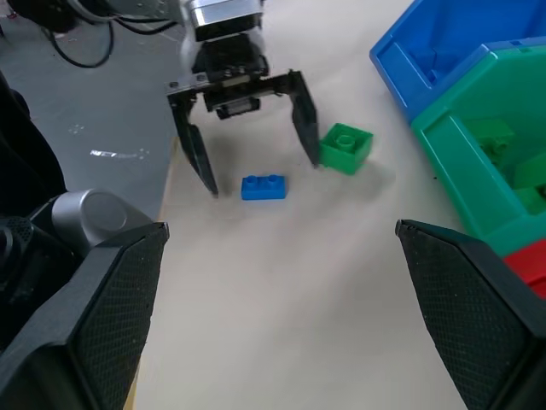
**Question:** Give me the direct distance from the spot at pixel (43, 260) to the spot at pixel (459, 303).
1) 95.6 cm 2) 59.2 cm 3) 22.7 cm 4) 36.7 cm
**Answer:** 4

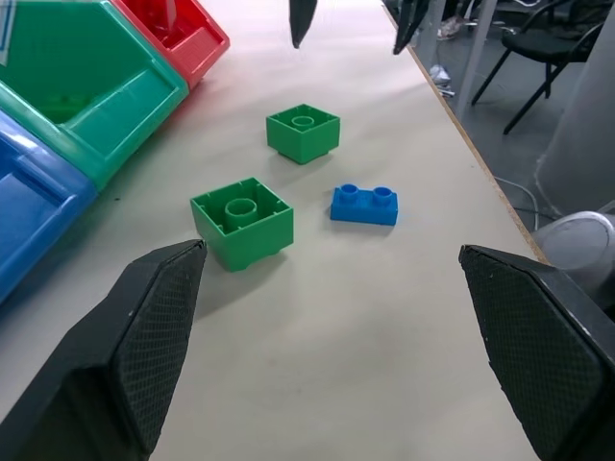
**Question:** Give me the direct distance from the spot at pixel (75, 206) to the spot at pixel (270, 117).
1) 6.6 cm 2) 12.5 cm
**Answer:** 2

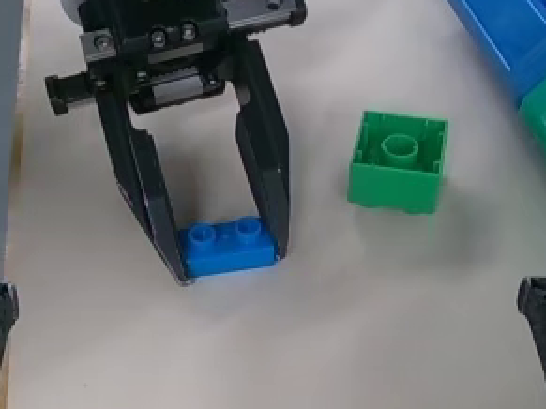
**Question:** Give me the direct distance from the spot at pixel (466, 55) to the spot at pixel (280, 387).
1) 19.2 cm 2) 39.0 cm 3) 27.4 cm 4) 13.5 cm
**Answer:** 1

